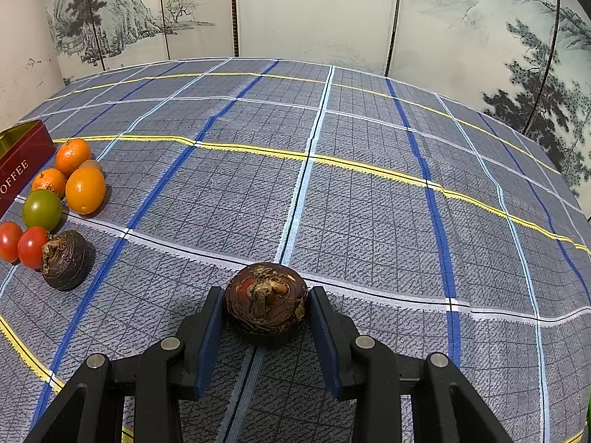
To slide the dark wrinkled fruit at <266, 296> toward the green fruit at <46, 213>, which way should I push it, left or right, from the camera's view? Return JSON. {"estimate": "left"}
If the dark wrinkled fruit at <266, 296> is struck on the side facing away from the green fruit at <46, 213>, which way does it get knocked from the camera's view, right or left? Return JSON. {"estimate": "left"}
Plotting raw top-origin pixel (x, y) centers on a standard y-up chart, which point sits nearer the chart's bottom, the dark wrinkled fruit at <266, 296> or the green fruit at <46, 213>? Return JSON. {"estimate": "the green fruit"}
